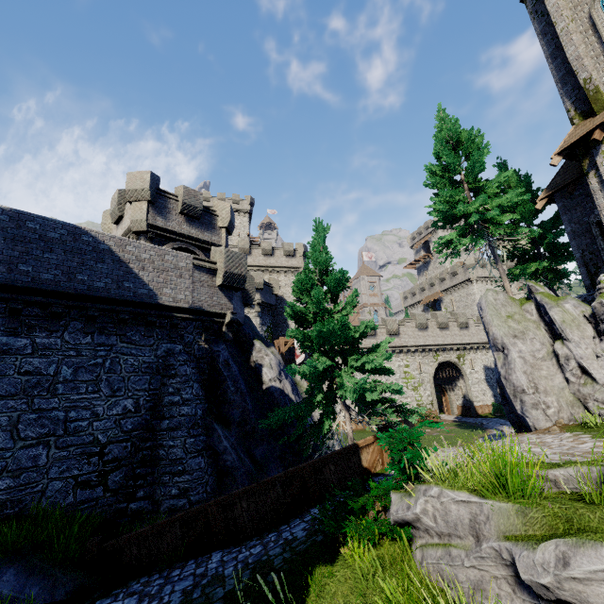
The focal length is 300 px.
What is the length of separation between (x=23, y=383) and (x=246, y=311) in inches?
967

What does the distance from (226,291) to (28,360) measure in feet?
25.0

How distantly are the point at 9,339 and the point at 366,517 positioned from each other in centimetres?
1121

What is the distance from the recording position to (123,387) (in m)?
11.1

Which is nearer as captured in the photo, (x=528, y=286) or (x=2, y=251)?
(x=2, y=251)

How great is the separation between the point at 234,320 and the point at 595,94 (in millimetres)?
17965

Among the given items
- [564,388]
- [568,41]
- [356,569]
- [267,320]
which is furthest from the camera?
[267,320]

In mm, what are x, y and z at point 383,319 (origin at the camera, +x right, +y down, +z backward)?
(9529, 2038, -35250)

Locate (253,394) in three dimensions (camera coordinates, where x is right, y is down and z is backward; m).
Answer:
(-2.31, 4.42, -14.35)

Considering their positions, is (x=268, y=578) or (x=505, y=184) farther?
(x=505, y=184)

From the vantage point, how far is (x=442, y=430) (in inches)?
1077

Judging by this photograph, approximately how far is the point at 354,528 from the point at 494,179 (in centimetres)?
1884

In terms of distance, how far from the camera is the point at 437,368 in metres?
38.3

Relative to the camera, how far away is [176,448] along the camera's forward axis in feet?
35.7

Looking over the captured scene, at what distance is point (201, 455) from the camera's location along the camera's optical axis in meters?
11.1

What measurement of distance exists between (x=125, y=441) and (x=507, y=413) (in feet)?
49.6

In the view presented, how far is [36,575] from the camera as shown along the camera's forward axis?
23.8 ft

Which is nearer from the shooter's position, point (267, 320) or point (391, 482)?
point (391, 482)

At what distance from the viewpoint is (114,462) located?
1042cm

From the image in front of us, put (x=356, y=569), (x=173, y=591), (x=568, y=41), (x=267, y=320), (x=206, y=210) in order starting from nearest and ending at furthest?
(x=356, y=569)
(x=173, y=591)
(x=568, y=41)
(x=206, y=210)
(x=267, y=320)

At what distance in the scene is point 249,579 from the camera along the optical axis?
20.3 ft

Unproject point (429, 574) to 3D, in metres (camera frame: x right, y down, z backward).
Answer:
(1.92, 4.09, -4.54)

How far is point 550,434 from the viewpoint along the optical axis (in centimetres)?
977
